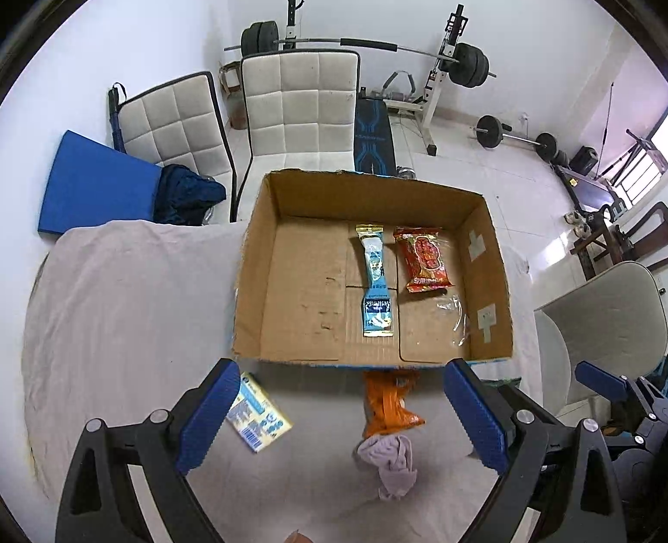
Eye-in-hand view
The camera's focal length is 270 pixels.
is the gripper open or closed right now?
It's open, with the jaws spread wide apart.
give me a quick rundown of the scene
A table with a pale cloth holds an open cardboard box with a couple of packets in it, and a few more items lie in front of it. Padded chairs stand behind the table, and there's gym equipment, including barbells, on the tiled floor beyond.
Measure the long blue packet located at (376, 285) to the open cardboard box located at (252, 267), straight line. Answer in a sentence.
My estimate is 17.5 centimeters.
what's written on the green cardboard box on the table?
The box is brown, not green.
